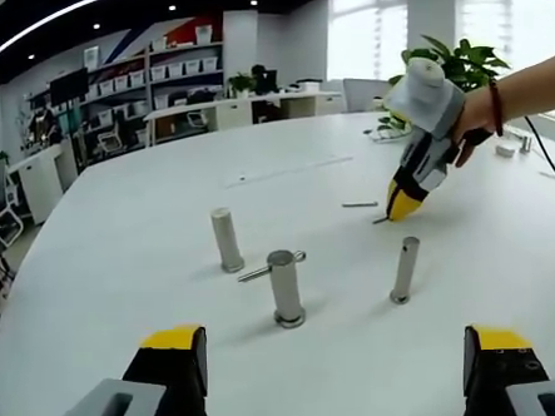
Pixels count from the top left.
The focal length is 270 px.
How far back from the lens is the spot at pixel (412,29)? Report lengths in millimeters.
2173 millimeters
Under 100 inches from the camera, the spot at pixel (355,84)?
yes
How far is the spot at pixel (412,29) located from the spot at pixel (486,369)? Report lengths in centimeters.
324 centimeters
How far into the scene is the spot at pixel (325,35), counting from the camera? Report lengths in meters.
3.84 meters
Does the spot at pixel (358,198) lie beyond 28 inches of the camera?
no
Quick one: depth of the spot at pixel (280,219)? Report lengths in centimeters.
35 centimeters
